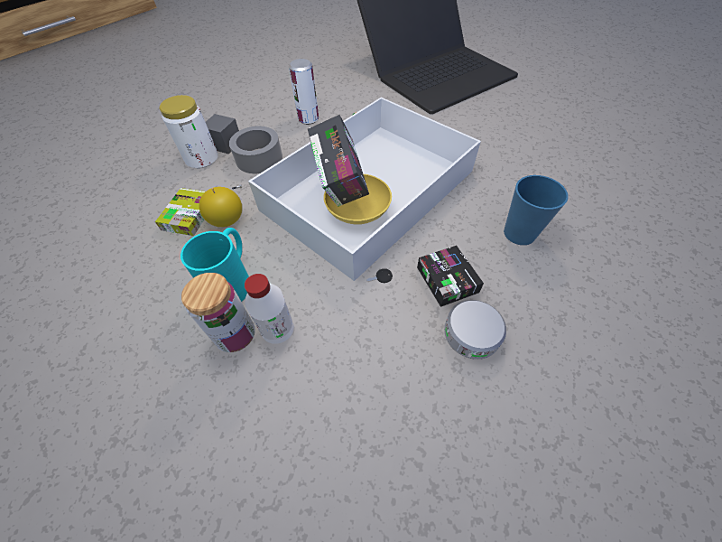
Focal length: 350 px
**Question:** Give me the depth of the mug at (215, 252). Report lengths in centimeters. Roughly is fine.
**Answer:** It's 57 centimetres away.

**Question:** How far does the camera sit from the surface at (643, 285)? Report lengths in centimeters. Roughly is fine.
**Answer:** The depth is 59 centimetres.

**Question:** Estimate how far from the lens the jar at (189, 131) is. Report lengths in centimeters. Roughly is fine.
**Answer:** It's 71 centimetres away.

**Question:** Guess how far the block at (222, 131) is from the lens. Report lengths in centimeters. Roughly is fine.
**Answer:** Somewhere near 77 centimetres.

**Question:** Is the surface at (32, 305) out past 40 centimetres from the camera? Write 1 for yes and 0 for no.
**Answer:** 1

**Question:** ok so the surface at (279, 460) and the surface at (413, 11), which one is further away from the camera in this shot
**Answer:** That's the surface at (413, 11).

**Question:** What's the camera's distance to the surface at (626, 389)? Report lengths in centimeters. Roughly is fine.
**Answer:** Roughly 49 centimetres.

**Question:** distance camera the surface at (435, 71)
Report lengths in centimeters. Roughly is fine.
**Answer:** Roughly 100 centimetres.

